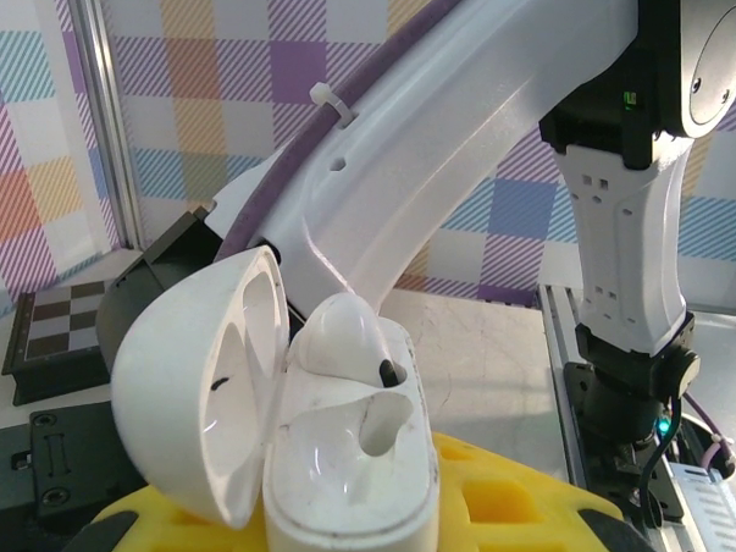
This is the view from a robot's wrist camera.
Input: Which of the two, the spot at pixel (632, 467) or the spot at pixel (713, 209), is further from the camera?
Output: the spot at pixel (713, 209)
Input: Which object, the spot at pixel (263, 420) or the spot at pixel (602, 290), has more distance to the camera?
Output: the spot at pixel (602, 290)
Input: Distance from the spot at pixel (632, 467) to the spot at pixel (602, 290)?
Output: around 18.0 cm
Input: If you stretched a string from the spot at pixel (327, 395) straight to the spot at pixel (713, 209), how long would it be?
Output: around 78.0 cm
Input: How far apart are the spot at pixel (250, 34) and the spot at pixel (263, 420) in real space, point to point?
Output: around 76.0 cm
